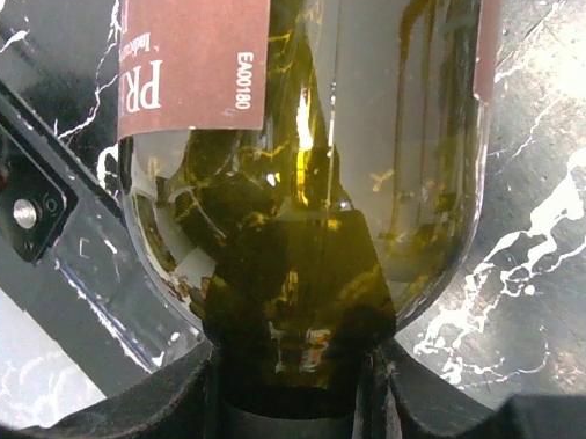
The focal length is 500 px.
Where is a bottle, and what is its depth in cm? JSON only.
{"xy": [304, 211], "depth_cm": 9.2}
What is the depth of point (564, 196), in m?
0.23
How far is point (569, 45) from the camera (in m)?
0.22
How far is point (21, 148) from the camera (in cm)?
33.3
